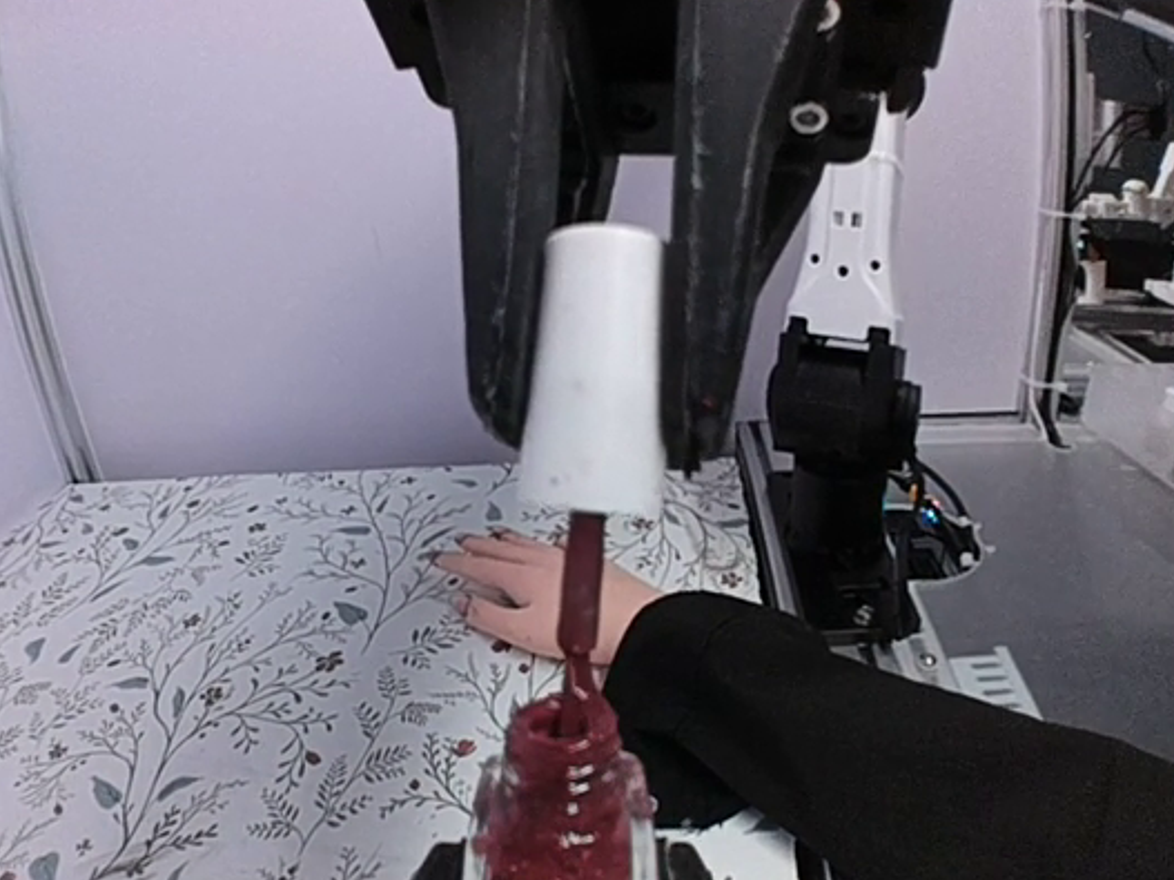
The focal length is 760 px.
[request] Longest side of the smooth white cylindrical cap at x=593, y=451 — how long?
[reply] roughly 3.0 cm
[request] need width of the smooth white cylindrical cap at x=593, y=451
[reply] roughly 1.3 cm
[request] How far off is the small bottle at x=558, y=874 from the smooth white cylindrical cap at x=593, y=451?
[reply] roughly 4.3 cm
